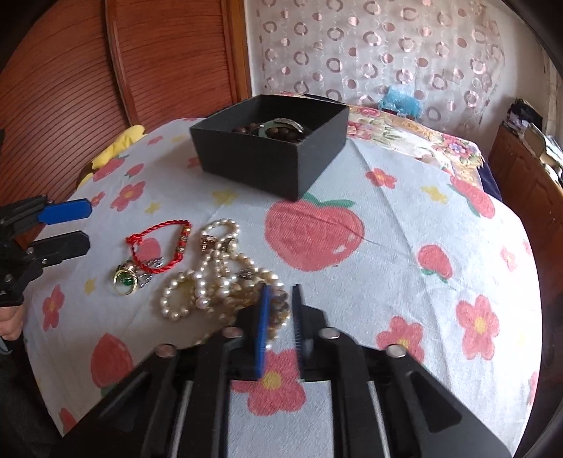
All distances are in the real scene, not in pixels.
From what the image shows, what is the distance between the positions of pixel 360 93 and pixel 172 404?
2.159 m

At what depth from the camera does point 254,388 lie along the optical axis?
98 millimetres

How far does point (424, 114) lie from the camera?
1.362 meters

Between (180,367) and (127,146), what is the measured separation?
680 millimetres

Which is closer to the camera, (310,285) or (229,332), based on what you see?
(229,332)

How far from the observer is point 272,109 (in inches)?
10.00

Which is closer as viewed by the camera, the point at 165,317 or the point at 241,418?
the point at 241,418

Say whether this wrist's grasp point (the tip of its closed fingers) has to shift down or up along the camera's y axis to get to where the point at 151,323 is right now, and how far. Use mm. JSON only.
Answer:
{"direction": "down", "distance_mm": 23}

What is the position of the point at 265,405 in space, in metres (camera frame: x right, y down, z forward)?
(-0.009, 0.091, 0.092)

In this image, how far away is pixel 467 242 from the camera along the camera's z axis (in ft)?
0.485

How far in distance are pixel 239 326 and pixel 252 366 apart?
0.88 inches

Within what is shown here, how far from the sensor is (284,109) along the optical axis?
0.247 m

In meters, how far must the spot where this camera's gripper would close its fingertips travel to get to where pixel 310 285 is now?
0.021

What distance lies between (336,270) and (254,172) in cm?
11.1

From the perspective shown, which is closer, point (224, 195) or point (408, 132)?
point (224, 195)

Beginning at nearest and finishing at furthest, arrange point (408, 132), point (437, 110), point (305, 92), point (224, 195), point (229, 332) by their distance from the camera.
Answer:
1. point (229, 332)
2. point (224, 195)
3. point (408, 132)
4. point (437, 110)
5. point (305, 92)

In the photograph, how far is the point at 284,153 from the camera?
15.3 centimetres

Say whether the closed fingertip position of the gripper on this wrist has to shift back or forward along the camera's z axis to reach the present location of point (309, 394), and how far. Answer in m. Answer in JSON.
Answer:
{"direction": "back", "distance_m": 0.035}

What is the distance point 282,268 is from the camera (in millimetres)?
147

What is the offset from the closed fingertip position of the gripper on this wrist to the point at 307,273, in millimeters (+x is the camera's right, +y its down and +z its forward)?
(17, -12, 15)

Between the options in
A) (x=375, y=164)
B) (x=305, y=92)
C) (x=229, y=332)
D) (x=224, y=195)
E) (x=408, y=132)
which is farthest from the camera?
(x=305, y=92)

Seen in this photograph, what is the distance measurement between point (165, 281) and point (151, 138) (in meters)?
0.351

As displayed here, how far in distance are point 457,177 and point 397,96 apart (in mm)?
1199

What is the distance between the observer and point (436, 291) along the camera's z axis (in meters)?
0.125

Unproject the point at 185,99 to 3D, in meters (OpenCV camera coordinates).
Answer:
(-0.482, -0.695, 0.859)

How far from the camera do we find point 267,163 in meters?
0.171

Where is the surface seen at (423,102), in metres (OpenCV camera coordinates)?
(1.236, -1.168, 1.297)
